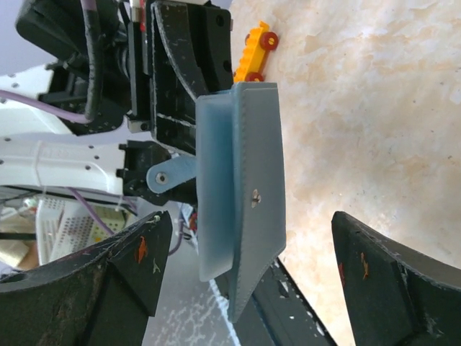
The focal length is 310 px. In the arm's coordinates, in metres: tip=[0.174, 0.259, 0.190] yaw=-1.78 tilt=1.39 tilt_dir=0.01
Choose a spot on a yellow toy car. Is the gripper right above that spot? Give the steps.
Yellow toy car: pixel (260, 41)
Going straight down, the gripper lands at: (420, 256)
Gap right in the image ≈ -0.156 m
Gap up in the image ≈ 0.340 m
Image right, in the arm's axes = (cos(yaw), sin(yaw)) = (cos(-1.78), sin(-1.78)) = (-0.208, -0.978)
Image up, in the arm's axes = (-sin(yaw), cos(yaw)) = (0.978, -0.208)
Move = gap right × image right + gap up × image up = -0.156 × (-0.208, -0.978) + 0.340 × (0.978, -0.208) = (0.365, 0.082) m
Goal = tip + move = (0.174, 0.259) + (0.365, 0.082) = (0.539, 0.341) m
Distance to move = √(0.365² + 0.082²) = 0.374 m
Lined up (within 0.02 m)? 0.374 ≥ 0.02, so no
